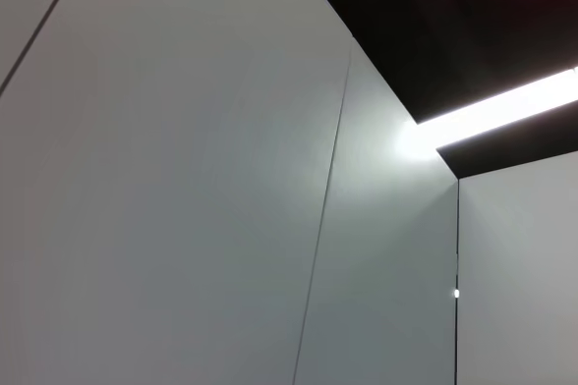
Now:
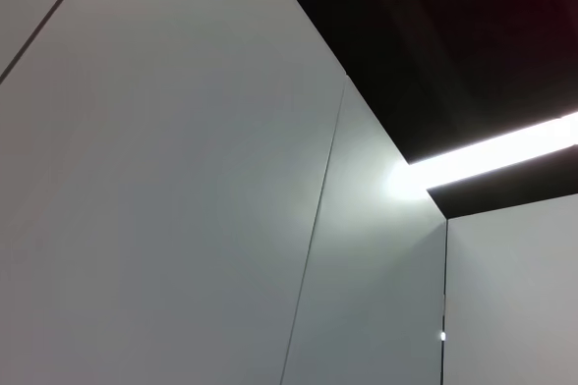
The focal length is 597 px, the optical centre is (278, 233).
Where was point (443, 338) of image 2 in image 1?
[457, 295]
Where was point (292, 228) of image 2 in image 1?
[304, 195]
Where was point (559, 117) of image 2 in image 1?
[573, 67]
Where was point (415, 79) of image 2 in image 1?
[423, 35]
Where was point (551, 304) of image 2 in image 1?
[564, 260]
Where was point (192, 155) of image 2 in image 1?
[203, 127]
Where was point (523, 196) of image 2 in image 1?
[535, 151]
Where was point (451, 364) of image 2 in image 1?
[465, 322]
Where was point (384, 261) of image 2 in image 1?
[396, 224]
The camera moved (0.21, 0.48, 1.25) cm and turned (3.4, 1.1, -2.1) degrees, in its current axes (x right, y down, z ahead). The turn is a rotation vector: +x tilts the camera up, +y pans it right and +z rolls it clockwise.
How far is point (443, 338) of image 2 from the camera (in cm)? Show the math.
Match in image 1: (457, 295)
Lens distortion: small
Without the rotation = (457, 295) rotated by (-3.4, -1.1, 2.1) degrees = (443, 337)
Disparity in y = 337 - 338 = -1 px, too small to triangulate
Depth by eye ≈ 113.7 cm
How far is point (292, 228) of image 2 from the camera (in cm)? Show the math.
Match in image 1: (304, 195)
Lens distortion: small
Without the rotation = (304, 195) rotated by (-3.4, -1.1, 2.1) degrees = (293, 231)
Disparity in y = 231 - 228 = 3 px, too small to triangulate
Depth by eye ≈ 77.7 cm
